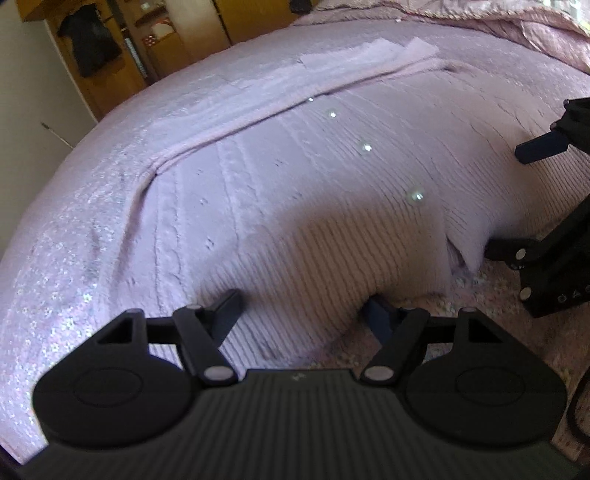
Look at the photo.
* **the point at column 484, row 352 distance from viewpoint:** 6.0 centimetres
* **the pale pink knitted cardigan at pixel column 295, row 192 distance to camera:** 19.2 centimetres
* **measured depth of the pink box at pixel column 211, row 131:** not in this picture
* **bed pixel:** column 66, row 236
